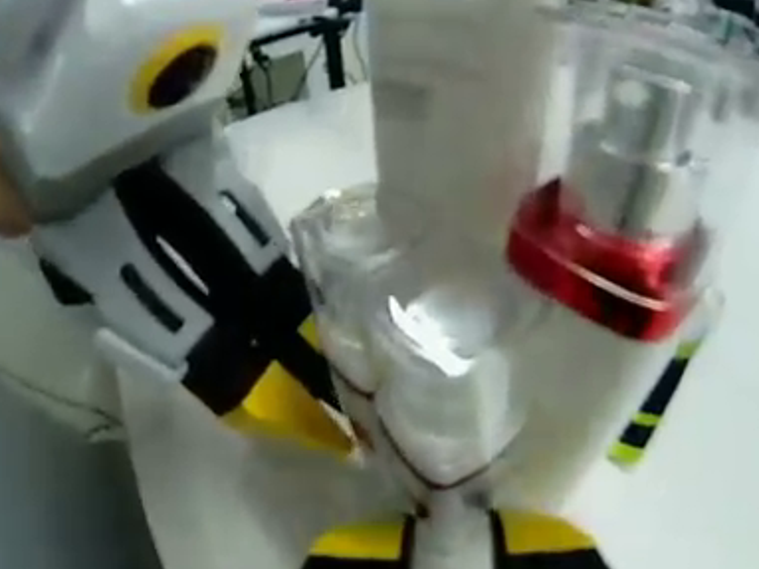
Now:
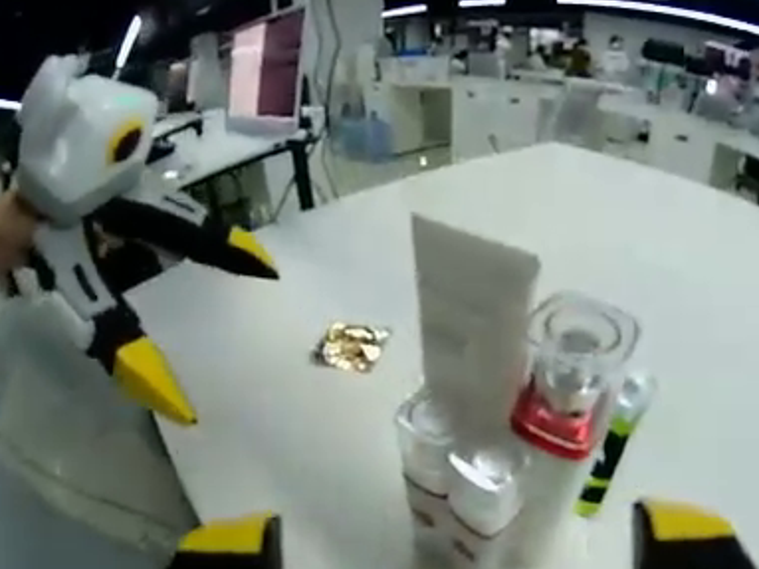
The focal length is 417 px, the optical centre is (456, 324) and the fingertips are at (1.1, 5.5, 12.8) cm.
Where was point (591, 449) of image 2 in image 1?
[668, 323]
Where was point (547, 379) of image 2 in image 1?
[588, 150]
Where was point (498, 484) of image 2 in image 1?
[466, 360]
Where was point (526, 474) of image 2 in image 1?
[527, 350]
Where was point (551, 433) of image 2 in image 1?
[591, 268]
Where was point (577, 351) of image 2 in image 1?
[655, 72]
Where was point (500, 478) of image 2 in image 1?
[470, 347]
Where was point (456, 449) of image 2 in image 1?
[399, 287]
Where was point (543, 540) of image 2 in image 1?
[558, 506]
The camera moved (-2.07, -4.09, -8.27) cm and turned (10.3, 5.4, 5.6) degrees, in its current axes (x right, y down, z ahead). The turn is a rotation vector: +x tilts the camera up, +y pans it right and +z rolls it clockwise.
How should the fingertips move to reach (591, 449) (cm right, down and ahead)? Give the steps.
Same point in image 1: (668, 323)
Lens distortion: too large to triangulate
Estimated depth: about 15.3 cm
Right of the camera: about 5.3 cm
Down from the camera: about 4.9 cm
Offset = (right, down, depth) - fingertips = (5.3, 4.9, 15.3) - (1.1, 5.5, 12.8) = (4.2, -0.6, 2.5) cm
Would the fingertips close on that exact spot? no
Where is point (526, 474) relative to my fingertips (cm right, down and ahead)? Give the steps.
Same point in image 1: (527, 350)
Lens distortion: too large to triangulate
Estimated depth: about 16.2 cm
Right of the camera: about 2.8 cm
Down from the camera: about 6.2 cm
Offset = (right, down, depth) - fingertips = (2.8, 6.2, 16.2) - (1.1, 5.5, 12.8) = (1.7, 0.7, 3.4) cm
Would the fingertips close on that exact spot? no
